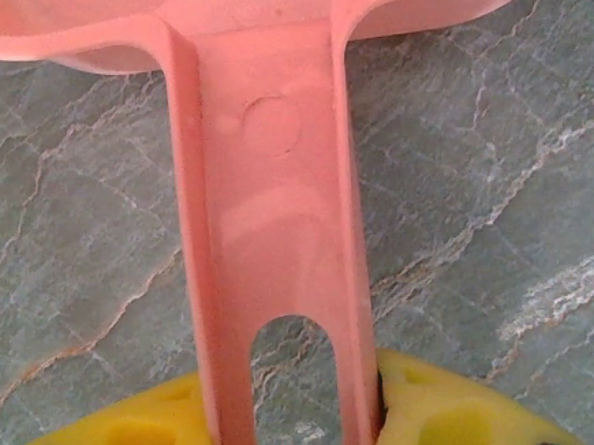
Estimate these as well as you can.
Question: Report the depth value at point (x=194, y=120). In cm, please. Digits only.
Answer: 8.3

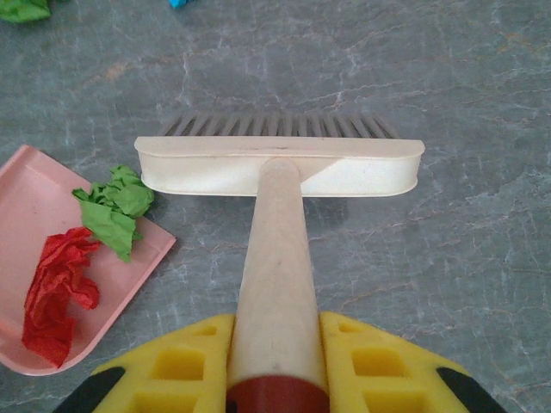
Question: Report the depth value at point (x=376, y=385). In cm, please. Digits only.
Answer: 6.3

